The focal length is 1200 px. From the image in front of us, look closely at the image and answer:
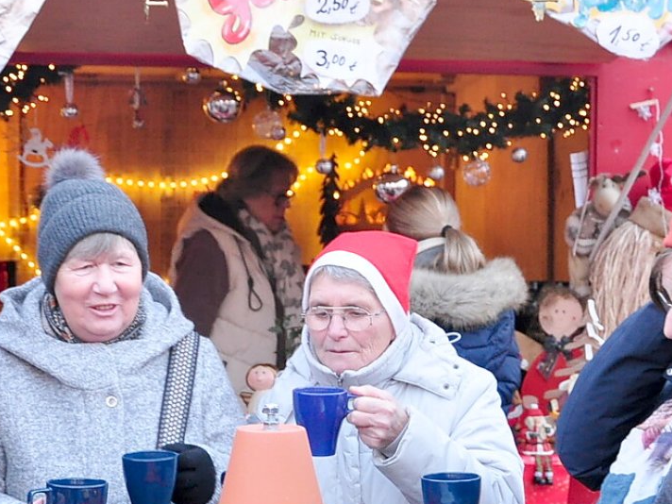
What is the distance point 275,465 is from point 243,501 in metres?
0.08

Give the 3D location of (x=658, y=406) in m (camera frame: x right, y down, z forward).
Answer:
(0.70, 0.34, 2.67)

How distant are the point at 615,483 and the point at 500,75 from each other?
4526mm

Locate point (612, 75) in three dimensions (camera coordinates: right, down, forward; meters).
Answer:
(1.45, -0.92, 6.58)

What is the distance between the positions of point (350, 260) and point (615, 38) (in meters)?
1.99

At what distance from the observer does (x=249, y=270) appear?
6593 millimetres

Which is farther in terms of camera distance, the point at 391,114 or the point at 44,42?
the point at 391,114

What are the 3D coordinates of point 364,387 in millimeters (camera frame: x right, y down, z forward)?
(58, 276, 2442)

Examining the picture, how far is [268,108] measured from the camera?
22.9ft

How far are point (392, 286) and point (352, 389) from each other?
43 cm

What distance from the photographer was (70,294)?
2.64 meters

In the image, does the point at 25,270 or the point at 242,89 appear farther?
the point at 25,270

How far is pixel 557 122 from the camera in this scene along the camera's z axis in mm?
6774

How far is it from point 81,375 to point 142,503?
0.37 metres

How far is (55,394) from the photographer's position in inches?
102

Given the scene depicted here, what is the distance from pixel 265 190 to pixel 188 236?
0.50 m

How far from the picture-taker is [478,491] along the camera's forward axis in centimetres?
223

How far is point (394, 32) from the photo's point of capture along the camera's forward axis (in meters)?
4.24

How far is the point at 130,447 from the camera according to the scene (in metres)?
2.57

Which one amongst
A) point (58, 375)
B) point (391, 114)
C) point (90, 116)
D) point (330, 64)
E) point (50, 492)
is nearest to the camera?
point (50, 492)

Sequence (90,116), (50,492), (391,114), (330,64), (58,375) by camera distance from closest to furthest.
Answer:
1. (50,492)
2. (58,375)
3. (330,64)
4. (391,114)
5. (90,116)

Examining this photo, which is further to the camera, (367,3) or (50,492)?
(367,3)

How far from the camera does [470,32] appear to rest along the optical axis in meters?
5.85
